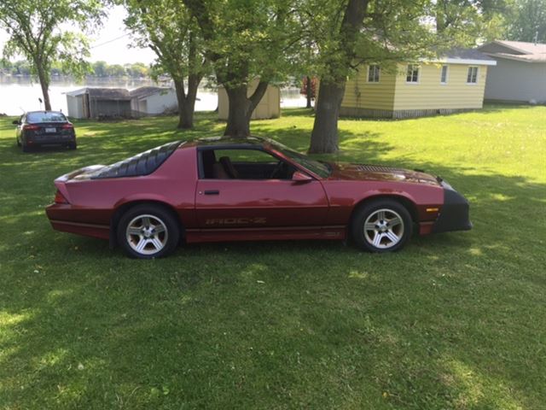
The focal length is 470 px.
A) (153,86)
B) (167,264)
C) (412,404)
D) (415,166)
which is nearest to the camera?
(412,404)

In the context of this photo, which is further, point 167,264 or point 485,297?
point 167,264

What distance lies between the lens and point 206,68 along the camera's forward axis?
1312 centimetres

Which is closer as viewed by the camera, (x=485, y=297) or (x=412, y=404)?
(x=412, y=404)

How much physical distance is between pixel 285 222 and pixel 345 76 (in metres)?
6.71

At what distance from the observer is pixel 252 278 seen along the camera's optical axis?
15.5 feet

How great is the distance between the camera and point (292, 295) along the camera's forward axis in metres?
4.32

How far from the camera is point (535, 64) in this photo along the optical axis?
100 ft

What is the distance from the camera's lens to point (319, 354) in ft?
11.1

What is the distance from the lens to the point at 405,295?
430 centimetres

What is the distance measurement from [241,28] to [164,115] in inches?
1032

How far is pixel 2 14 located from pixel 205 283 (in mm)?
31452

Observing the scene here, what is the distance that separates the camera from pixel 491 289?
4.45 m

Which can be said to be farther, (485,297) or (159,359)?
(485,297)

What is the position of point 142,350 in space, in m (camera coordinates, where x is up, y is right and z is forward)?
(-1.06, -0.95, 3.45)

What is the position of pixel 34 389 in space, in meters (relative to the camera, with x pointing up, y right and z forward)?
(-1.18, -1.53, 3.03)

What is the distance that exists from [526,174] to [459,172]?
4.50 feet

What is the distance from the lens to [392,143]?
15.3 m

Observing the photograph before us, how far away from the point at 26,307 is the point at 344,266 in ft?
9.94

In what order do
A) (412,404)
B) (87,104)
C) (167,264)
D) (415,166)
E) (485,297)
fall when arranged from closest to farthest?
1. (412,404)
2. (485,297)
3. (167,264)
4. (415,166)
5. (87,104)

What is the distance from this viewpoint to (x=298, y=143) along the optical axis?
15633 mm

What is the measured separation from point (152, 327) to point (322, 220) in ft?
7.50

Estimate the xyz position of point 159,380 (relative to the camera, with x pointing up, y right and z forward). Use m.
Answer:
(-1.15, -0.75, 3.11)
